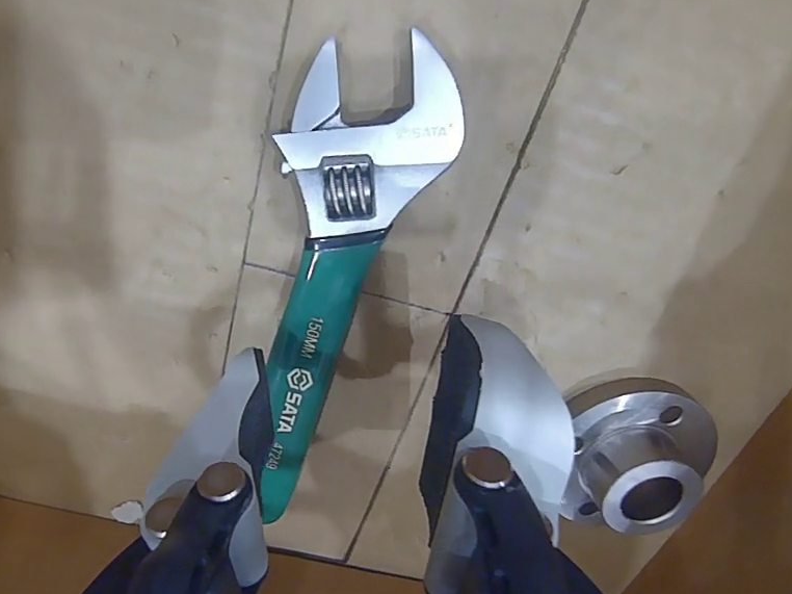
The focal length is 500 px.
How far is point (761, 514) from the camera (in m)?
0.15
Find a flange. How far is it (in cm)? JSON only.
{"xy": [637, 459], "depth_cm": 14.0}
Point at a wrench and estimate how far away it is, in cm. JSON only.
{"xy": [359, 141], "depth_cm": 11.0}
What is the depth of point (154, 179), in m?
0.12
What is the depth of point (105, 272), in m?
0.13
